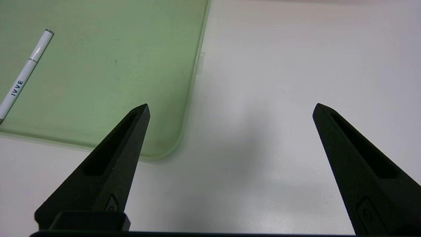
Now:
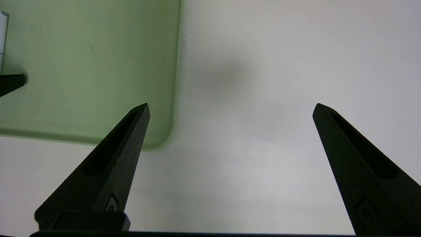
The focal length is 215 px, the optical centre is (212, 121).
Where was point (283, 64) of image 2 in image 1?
[300, 81]
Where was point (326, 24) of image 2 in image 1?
[340, 49]
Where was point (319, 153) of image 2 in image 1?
hidden
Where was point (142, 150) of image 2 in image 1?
[143, 160]
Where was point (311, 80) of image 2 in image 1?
[332, 98]
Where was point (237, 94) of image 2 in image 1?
[252, 108]
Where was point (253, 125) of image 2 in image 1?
[270, 141]
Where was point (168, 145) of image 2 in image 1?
[172, 157]
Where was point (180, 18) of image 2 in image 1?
[200, 40]
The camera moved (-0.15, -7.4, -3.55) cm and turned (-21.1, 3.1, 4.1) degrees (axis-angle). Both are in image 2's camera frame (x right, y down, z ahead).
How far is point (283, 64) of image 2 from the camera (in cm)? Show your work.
Same point in image 1: (300, 81)
Lens distortion: small
With the camera's turn undone = (300, 81) rotated by (21.1, -3.1, -4.1) degrees = (293, -17)
Shift in y = -17 − 64 = -81 px
Pixels from centre = -17 − 121 = -138 px
Depth = (focal length × move down − pixels from centre × move ahead) ÷ shift = (215 × (-7.4) − (-138) × (-3.55)) ÷ (-81) = (-1591 − 489.9) ÷ (-81) = -2080.9 ÷ (-81) = 25.7 cm
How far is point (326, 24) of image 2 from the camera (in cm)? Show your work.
Same point in image 1: (340, 49)
Lens distortion: small
With the camera's turn undone = (340, 49) rotated by (21.1, -3.1, -4.1) degrees = (343, -64)
Shift in y = -64 − 24 = -88 px
Pixels from centre = -64 − 121 = -185 px
Depth = (focal length × move down − pixels from centre × move ahead) ÷ shift = (215 × (-7.4) − (-185) × (-3.55)) ÷ (-88) = (-1591 − 656.75) ÷ (-88) = -2247.75 ÷ (-88) = 25.5 cm
